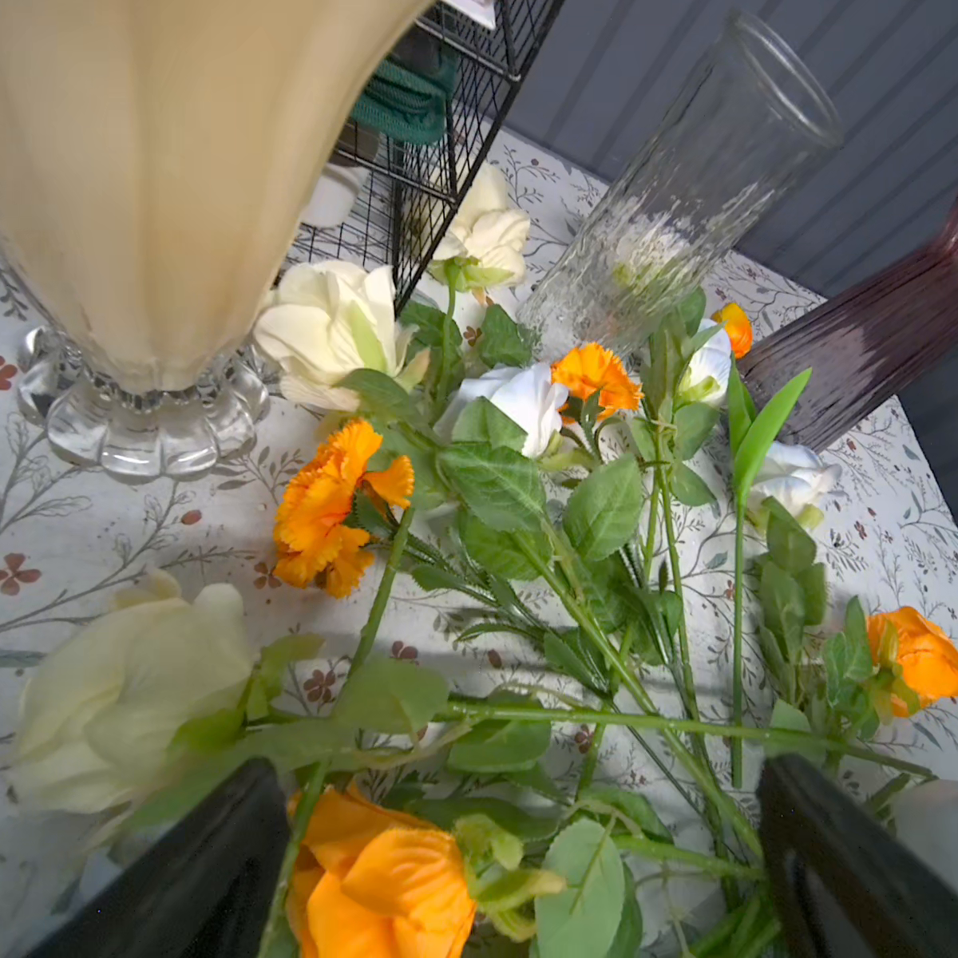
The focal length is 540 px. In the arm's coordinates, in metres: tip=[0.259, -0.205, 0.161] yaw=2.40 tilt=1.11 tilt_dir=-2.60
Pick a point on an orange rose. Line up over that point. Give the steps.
Orange rose: at (380, 879)
Where the gripper would land: (358, 809)
Offset right in the image ≈ 0.005 m
Offset up in the image ≈ -0.017 m
Image right, in the arm's axes = (cos(yaw), sin(yaw)) = (cos(2.40), sin(2.40)) = (-0.737, 0.675)
Image up, in the arm's axes = (-sin(yaw), cos(yaw)) = (-0.675, -0.737)
Move = offset right × image right + offset up × image up = 0.005 × (-0.737, 0.675) + (-0.017) × (-0.675, -0.737) = (0.008, 0.016) m
Goal = tip + move = (0.259, -0.205) + (0.008, 0.016) = (0.267, -0.189) m
Distance to move = √(0.008² + 0.016²) = 0.018 m
Lined up before moving (within 0.02 m)? 0.018 < 0.02, so yes
